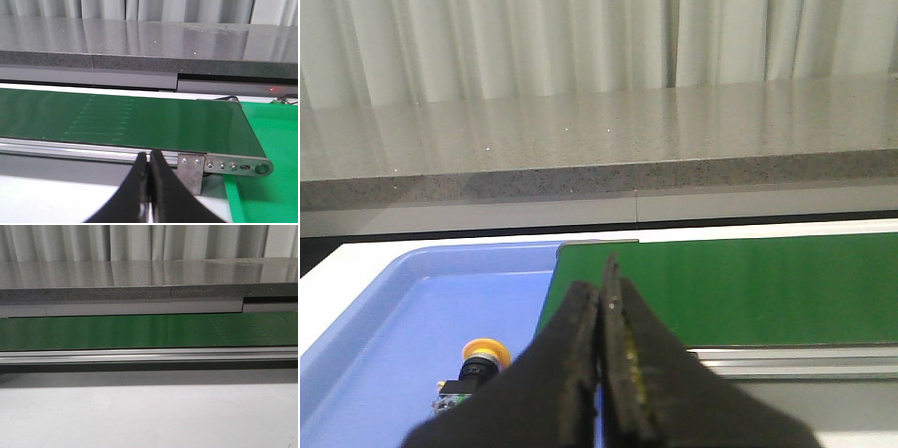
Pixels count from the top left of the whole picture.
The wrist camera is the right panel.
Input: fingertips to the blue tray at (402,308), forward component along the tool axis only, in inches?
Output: 12.3 in
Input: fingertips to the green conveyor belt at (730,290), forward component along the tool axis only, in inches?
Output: 8.2 in
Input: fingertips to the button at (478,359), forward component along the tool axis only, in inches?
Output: 7.6 in
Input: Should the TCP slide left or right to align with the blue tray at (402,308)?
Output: left
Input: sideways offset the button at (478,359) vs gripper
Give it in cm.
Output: left 8.9 cm
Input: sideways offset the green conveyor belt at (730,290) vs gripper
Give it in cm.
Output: right 10.3 cm
